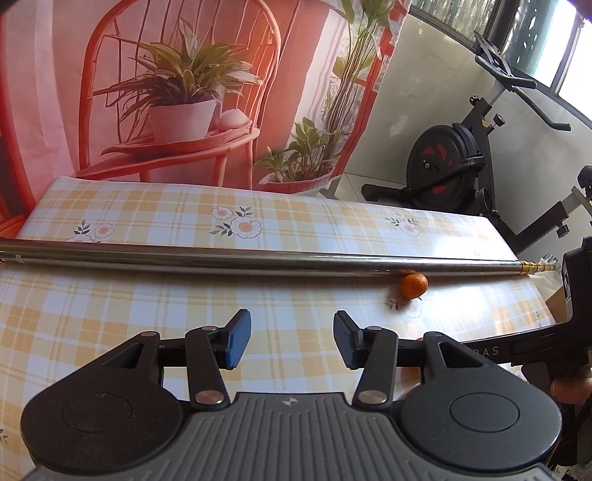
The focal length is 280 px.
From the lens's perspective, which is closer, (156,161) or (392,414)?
(392,414)

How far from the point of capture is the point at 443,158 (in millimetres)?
1101

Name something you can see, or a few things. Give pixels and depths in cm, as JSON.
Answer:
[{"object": "metal pole", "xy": [259, 259], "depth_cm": 27.5}, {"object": "exercise bike", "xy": [463, 159], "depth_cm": 97.7}, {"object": "printed backdrop", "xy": [185, 93], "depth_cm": 41.7}]

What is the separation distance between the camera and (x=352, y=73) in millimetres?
680

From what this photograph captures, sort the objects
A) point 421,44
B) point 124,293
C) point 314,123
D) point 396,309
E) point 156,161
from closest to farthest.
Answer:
point 124,293 → point 396,309 → point 156,161 → point 314,123 → point 421,44

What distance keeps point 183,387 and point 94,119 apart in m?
0.425

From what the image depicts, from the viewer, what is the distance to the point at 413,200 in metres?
1.298

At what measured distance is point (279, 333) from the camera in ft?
0.828

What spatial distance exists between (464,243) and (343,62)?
0.565 metres

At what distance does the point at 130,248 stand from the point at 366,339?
0.237 m

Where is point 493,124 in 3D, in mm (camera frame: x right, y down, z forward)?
(848, -533, 839)

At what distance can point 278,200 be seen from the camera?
0.397 m

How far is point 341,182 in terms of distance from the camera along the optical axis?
1423mm

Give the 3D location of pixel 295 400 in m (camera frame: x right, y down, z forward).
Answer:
(0.001, 0.036, 0.060)

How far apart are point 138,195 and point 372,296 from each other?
0.332m

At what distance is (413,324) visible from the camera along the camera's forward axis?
0.965 ft

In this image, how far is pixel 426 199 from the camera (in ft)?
3.991

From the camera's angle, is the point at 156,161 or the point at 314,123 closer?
the point at 156,161
